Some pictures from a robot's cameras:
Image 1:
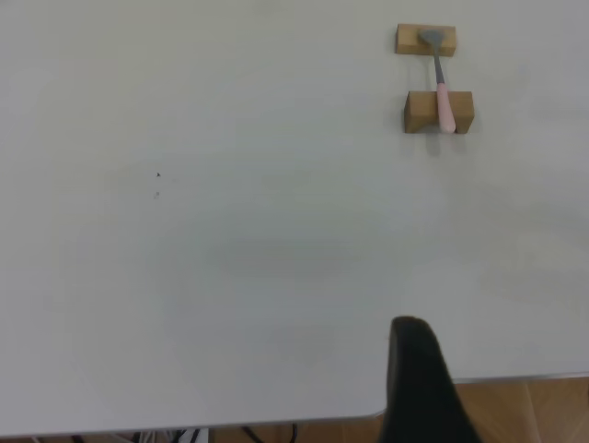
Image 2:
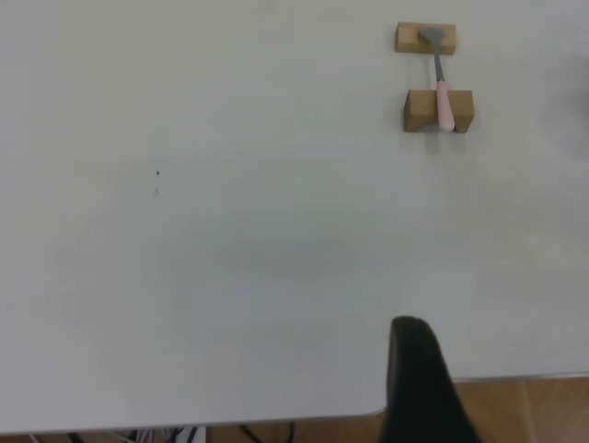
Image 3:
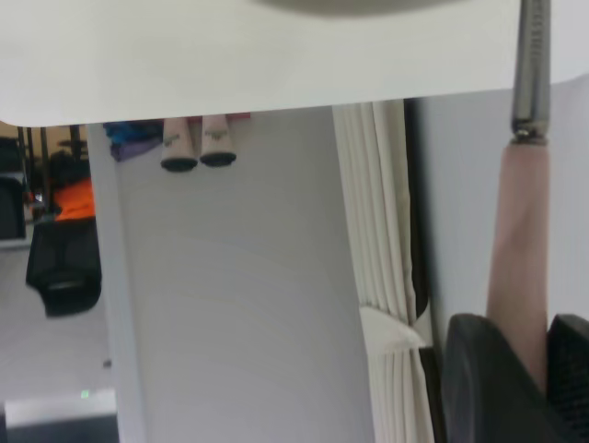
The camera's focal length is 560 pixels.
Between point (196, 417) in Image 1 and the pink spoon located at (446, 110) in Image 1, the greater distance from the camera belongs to the pink spoon located at (446, 110) in Image 1.
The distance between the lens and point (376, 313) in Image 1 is 19.0 inches.
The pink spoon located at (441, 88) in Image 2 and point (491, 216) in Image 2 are 5.1 inches apart.
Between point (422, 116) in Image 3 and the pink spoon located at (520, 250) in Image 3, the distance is 39.1 inches.
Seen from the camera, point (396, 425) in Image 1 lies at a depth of 3.3 inches.
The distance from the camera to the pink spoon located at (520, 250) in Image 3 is 4.8 inches.
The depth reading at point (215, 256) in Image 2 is 19.9 inches.
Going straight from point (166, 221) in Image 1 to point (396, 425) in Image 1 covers 18.2 inches.
